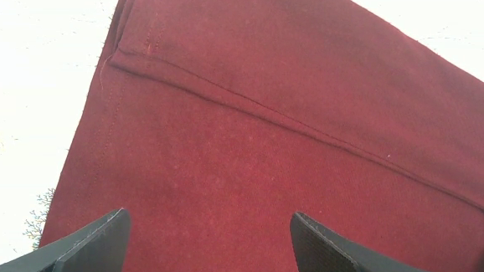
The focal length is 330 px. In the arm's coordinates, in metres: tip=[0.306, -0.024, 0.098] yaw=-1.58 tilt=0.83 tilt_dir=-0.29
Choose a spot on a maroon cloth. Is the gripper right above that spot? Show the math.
Maroon cloth: at (254, 100)
Where the gripper would land: (173, 193)
Offset right in the image ≈ 0.057 m
Offset up in the image ≈ 0.067 m
Image right, in the arm's axes = (cos(yaw), sin(yaw)) = (cos(-1.58), sin(-1.58)) = (-0.009, -1.000)
Image up, in the arm's axes = (-sin(yaw), cos(yaw)) = (1.000, -0.009)
Move = offset right × image right + offset up × image up = 0.057 × (-0.009, -1.000) + 0.067 × (1.000, -0.009) = (0.066, -0.058) m
Goal = tip + move = (0.306, -0.024) + (0.066, -0.058) = (0.372, -0.082) m
Length of the move = √(0.066² + (-0.058)²) = 0.088 m
Lined up (within 0.02 m)? 0.088 ≥ 0.02, so no
